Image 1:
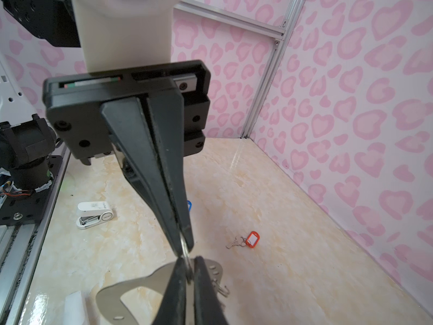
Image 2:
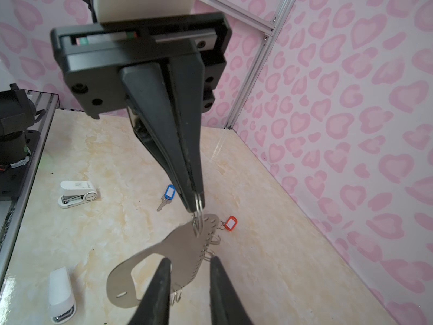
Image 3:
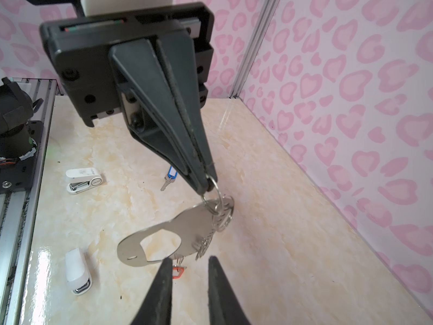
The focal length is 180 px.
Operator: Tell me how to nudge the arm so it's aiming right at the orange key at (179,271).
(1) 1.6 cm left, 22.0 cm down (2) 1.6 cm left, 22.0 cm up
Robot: 1
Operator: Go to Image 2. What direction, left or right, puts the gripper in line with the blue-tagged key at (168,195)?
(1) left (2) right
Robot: 1
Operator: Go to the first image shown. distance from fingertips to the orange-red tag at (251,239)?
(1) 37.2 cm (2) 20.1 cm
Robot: 1
